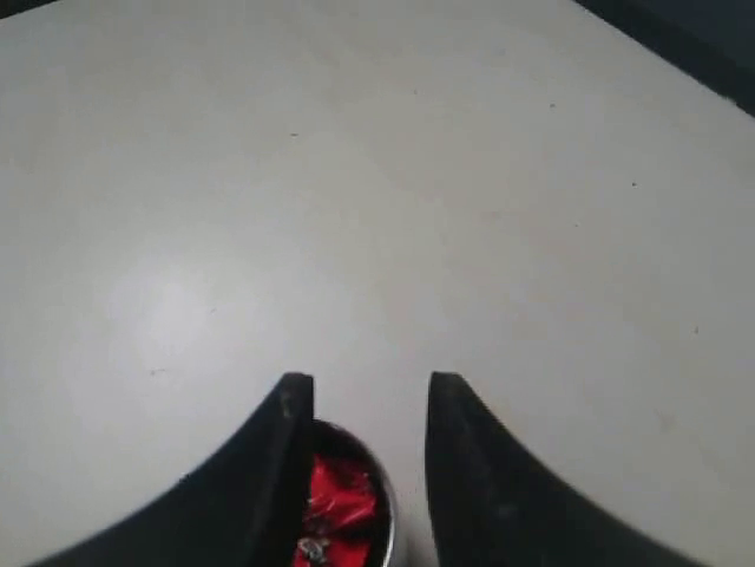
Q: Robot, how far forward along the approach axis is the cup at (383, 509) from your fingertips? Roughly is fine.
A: 4 cm
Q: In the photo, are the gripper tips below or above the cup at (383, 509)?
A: above
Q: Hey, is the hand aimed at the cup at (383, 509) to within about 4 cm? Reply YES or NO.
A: NO
